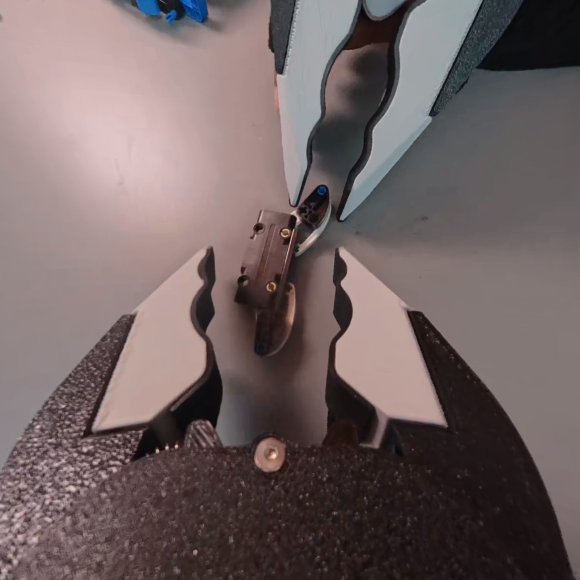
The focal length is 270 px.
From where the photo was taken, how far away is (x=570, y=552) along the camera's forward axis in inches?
5.62

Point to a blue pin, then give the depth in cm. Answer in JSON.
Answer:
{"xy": [322, 190], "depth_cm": 15.7}

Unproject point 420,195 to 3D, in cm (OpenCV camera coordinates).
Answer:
(8.2, -6.1, 17.5)

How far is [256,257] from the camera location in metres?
0.154

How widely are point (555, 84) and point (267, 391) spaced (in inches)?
11.11

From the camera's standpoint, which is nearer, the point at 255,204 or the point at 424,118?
the point at 424,118

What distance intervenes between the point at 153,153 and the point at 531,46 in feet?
0.858

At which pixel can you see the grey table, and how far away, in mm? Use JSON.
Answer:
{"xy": [96, 163], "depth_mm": 174}

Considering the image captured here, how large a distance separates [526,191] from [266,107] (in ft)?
0.584

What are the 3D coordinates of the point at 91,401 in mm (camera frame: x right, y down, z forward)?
(-47, 26, 64)

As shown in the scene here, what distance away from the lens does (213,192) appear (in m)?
0.173

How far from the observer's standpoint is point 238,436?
0.148 meters

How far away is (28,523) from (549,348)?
220mm

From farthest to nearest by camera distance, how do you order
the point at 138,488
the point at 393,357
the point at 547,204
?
the point at 547,204 > the point at 393,357 > the point at 138,488

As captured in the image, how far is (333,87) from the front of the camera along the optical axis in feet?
0.616

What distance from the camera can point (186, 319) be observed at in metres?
0.088

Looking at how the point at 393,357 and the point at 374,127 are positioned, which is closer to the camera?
the point at 393,357

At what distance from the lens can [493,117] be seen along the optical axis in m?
0.185

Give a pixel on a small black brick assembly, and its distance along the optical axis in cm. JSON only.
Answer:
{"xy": [266, 270], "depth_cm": 15.2}

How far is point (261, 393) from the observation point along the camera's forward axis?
0.153 metres
